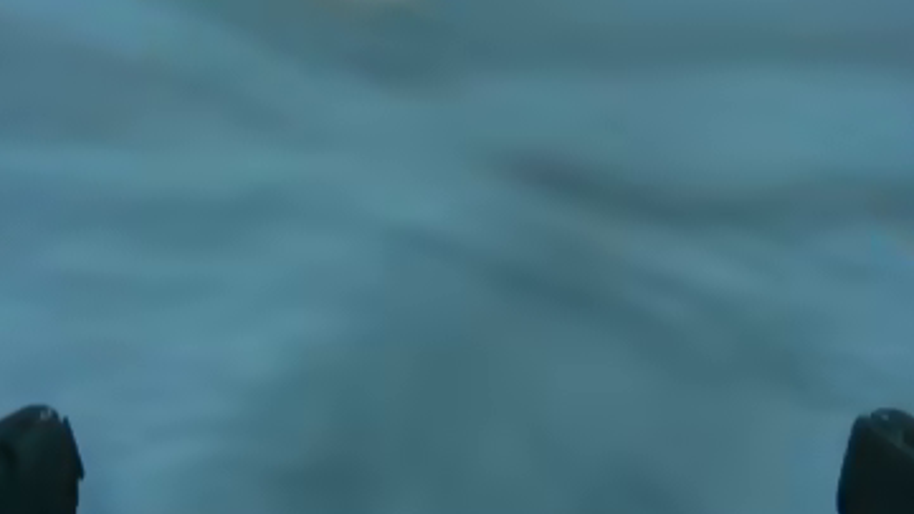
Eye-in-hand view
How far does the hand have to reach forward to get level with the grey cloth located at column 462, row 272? About 8.0 in.
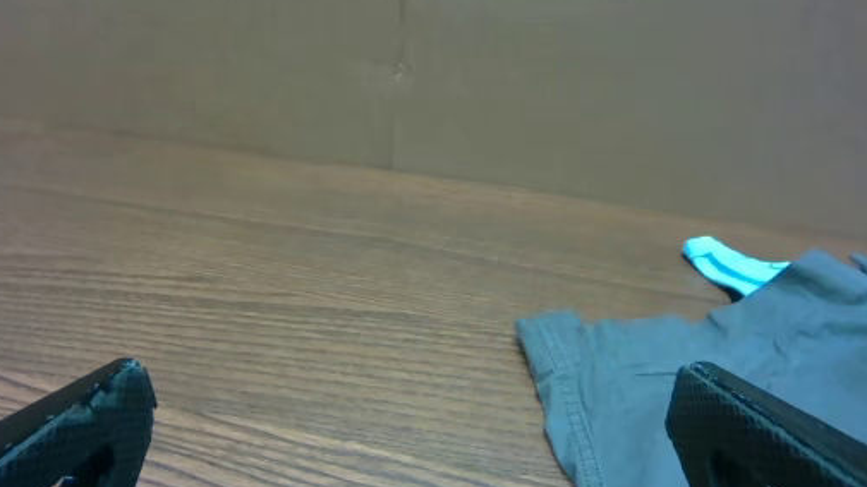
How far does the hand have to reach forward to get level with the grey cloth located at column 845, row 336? About 8.8 in.
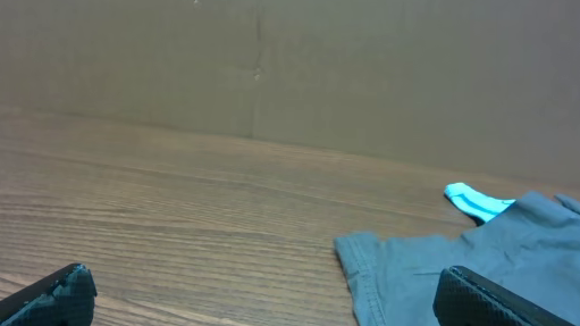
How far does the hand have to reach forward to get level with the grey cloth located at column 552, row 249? About 8.8 in.
